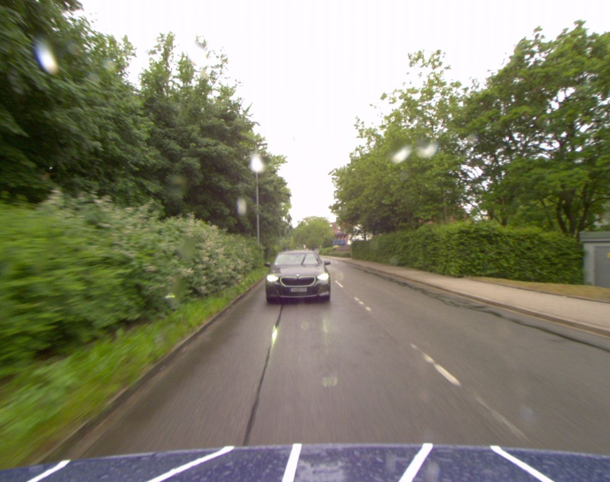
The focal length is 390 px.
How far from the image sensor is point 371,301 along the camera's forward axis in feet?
38.7

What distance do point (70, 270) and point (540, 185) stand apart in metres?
19.9

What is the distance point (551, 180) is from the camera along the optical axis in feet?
59.7

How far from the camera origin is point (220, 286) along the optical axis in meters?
11.4

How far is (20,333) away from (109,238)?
290 cm

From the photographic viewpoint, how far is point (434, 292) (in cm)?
1439

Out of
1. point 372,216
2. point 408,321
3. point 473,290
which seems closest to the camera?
point 408,321

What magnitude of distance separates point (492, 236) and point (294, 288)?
11.2 meters

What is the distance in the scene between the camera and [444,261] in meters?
18.9

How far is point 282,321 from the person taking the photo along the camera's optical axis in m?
8.77

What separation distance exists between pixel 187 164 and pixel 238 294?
26.4ft

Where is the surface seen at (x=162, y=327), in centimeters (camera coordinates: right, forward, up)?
(-262, 697, -158)

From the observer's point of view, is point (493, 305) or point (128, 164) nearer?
point (493, 305)

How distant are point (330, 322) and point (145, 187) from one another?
11131 millimetres

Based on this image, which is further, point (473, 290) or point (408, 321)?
point (473, 290)

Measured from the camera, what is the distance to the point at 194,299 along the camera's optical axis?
9.48 meters

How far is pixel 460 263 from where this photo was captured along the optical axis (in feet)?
57.1

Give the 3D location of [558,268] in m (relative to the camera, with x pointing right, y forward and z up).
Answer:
(11.70, 18.08, -1.27)

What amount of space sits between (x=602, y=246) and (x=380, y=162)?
12771mm

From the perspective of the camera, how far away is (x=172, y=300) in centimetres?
826

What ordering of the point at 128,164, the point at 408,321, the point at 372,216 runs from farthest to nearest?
1. the point at 372,216
2. the point at 128,164
3. the point at 408,321

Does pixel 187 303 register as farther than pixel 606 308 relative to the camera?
No

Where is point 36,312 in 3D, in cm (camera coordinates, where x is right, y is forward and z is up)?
(-294, 414, -78)
